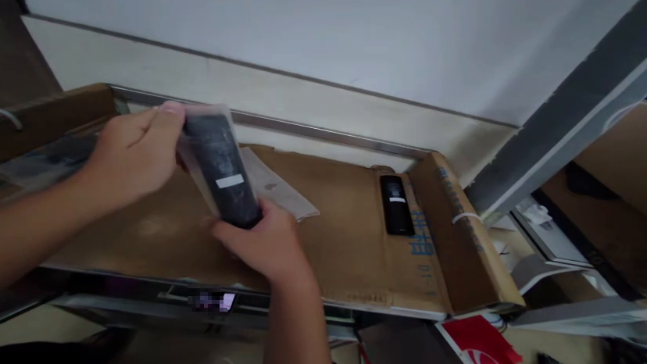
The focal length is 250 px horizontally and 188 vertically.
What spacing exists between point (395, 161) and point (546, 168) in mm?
254

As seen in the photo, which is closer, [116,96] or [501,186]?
[501,186]

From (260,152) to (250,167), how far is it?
7.2cm

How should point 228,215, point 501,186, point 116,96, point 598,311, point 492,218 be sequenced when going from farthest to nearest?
1. point 598,311
2. point 116,96
3. point 492,218
4. point 501,186
5. point 228,215

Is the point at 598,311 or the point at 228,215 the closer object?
the point at 228,215

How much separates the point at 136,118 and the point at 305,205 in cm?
25.4

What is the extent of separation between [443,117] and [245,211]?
0.391 m

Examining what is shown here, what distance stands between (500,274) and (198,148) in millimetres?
350

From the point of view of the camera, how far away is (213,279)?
0.295 m

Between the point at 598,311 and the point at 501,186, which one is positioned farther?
the point at 598,311

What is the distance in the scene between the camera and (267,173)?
17.36 inches

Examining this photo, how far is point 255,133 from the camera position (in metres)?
0.476

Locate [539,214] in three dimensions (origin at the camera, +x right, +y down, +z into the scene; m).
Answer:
(0.377, 0.074, 0.425)

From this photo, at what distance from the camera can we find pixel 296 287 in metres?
0.251

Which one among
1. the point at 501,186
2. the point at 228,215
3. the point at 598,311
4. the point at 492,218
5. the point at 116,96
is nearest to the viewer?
the point at 228,215

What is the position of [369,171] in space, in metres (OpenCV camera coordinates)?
(0.098, -0.031, 0.516)

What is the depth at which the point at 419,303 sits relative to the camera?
308 mm

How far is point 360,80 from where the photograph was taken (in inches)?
15.40

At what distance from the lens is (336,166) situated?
1.676 ft

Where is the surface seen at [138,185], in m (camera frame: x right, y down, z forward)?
(-0.148, 0.003, 0.203)

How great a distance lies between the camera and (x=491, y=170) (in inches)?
14.26

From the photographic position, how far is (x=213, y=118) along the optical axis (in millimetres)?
233

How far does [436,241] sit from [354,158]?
0.257 m
